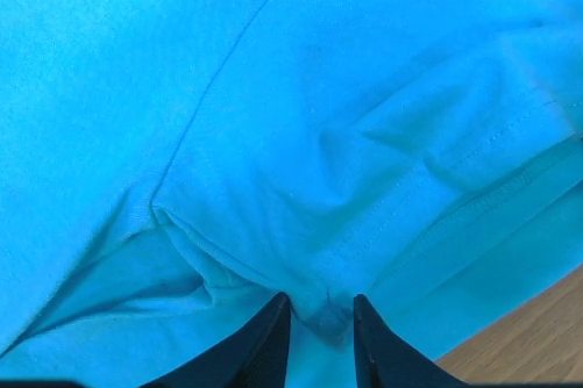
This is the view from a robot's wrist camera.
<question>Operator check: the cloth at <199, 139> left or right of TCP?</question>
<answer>The answer is left.</answer>
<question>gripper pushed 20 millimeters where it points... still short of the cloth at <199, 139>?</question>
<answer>Yes.</answer>
